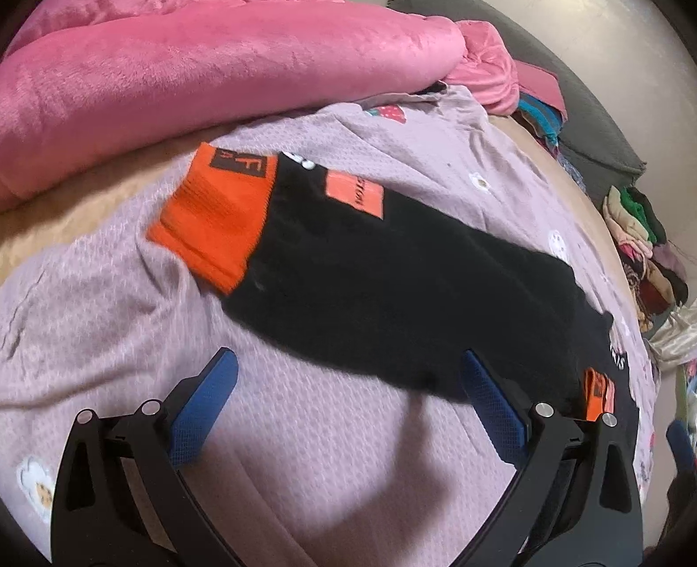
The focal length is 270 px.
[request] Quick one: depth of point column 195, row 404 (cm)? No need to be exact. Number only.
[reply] 7
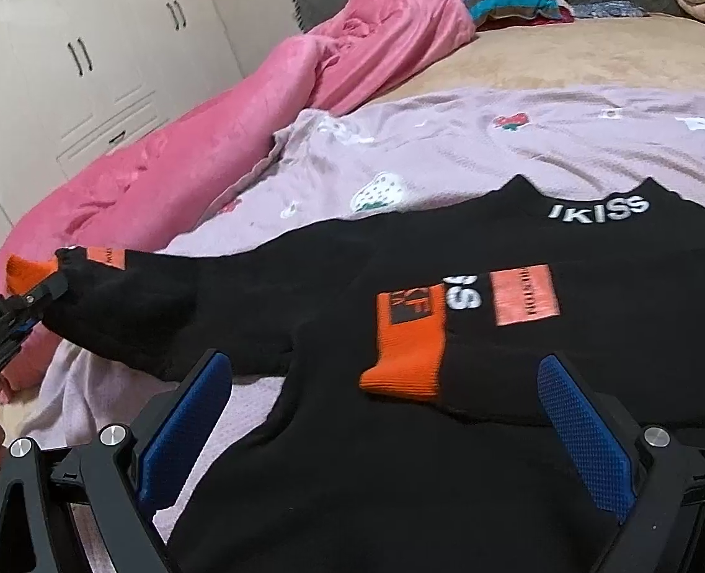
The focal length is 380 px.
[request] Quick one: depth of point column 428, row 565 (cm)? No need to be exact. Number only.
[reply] 15
